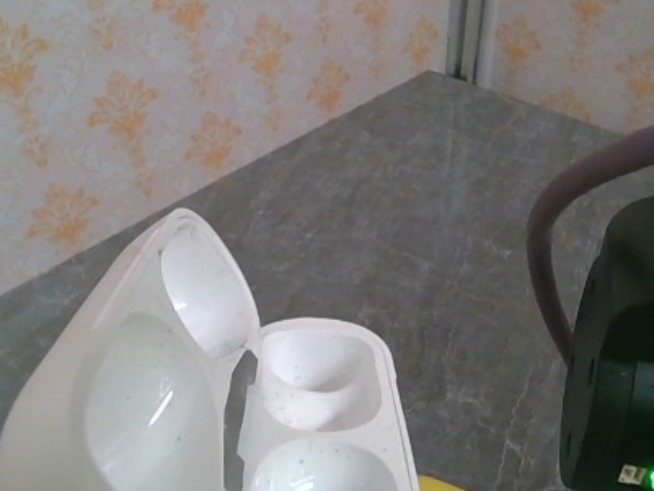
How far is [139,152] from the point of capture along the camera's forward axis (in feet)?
1.672

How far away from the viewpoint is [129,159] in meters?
0.505

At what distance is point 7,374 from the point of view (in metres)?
0.405

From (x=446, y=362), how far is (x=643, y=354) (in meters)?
0.283

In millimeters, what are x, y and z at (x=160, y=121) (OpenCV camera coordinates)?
(-133, -99, 512)

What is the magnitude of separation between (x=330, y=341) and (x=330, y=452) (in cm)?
2.6

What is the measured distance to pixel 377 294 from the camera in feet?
1.492

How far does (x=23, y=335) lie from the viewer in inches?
17.07

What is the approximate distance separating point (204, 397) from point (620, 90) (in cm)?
68.6

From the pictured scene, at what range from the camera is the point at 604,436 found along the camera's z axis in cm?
13.0

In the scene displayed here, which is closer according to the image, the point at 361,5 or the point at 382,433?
the point at 382,433

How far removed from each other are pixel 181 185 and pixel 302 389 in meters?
0.480

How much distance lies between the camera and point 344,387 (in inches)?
3.63

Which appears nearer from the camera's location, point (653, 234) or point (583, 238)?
point (653, 234)

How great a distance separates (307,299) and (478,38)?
42.8cm

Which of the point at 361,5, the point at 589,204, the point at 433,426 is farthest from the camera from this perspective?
the point at 361,5

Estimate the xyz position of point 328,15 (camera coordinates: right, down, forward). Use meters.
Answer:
(0.001, -0.210, 0.598)

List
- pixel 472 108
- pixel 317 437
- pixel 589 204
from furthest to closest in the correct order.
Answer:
1. pixel 472 108
2. pixel 589 204
3. pixel 317 437

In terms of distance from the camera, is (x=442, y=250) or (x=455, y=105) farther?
(x=455, y=105)

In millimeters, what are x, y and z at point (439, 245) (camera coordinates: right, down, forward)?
(86, 0, 494)

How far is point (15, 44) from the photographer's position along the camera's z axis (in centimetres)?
40.9

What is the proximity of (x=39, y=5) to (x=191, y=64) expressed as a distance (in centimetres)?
12.8

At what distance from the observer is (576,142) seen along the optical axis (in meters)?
0.603
